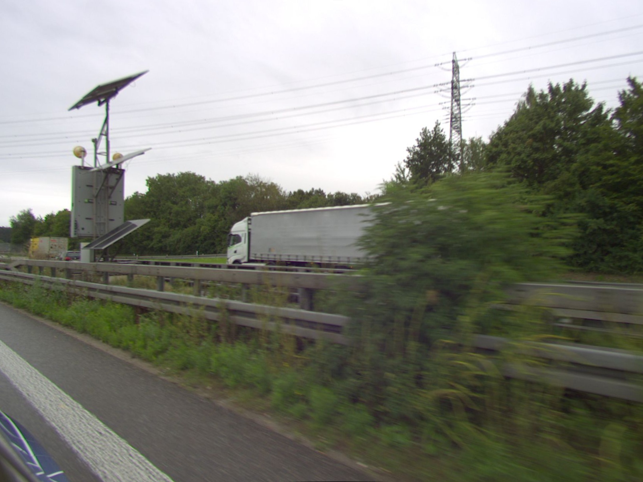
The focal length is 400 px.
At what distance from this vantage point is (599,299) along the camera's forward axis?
287 centimetres

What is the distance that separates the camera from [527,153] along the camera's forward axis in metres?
25.8

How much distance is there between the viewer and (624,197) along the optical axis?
21.3 metres

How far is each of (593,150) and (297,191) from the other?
52.2 metres

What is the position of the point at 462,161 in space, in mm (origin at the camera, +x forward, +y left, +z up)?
(50775, -18191, 9985)

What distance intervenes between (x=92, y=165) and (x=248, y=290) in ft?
25.8

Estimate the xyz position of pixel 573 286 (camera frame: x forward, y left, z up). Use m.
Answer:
(2.91, -1.88, -0.33)

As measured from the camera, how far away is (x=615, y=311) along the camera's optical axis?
2.62 meters

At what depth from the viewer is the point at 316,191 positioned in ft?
226

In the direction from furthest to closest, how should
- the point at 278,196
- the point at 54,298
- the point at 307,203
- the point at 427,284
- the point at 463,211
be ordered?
the point at 278,196, the point at 307,203, the point at 54,298, the point at 463,211, the point at 427,284

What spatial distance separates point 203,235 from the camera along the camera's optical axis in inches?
2981

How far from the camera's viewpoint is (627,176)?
21.2 meters

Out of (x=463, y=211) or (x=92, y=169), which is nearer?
(x=463, y=211)

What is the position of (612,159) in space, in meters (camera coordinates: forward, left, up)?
(21.48, -16.14, 4.39)

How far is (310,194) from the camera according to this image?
69.2 metres

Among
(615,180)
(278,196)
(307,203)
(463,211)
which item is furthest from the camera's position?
(278,196)

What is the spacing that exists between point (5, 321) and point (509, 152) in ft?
90.6

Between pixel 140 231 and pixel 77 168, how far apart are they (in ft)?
8.24

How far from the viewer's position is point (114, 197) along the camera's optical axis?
12884mm

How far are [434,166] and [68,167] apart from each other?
153 feet

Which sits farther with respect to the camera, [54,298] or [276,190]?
[276,190]

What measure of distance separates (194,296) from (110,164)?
530 centimetres
